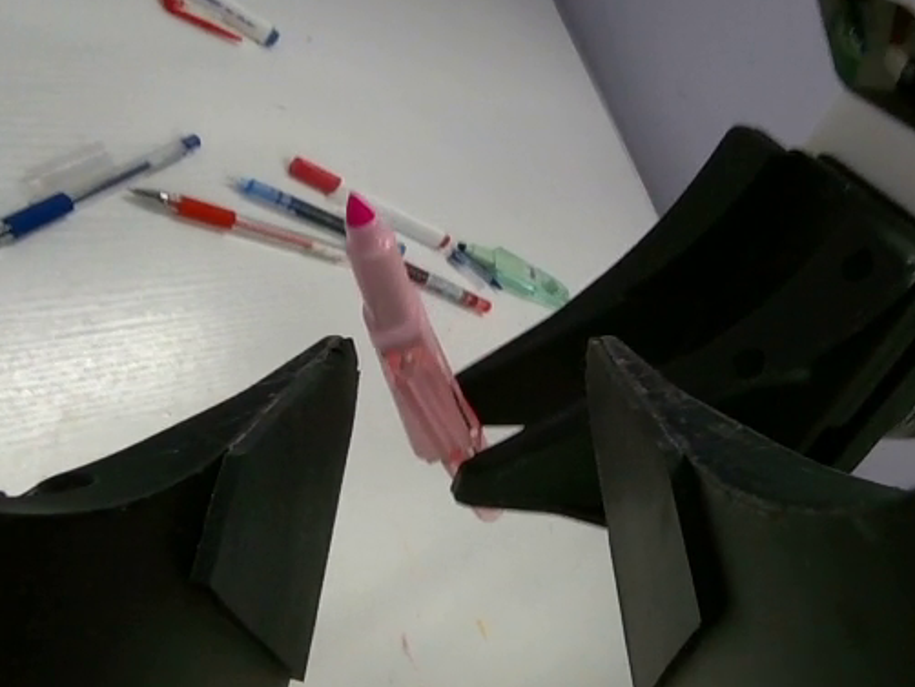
Query: Figure out the distance from the fingertips to the pink highlighter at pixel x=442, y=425. Measure in centimetres.
Result: Roughly 3.1 cm.
Query: Please report the distance between the fingertips and the blue pen at pixel x=57, y=206. Measure in centimetres.
Result: Roughly 25.3 cm.
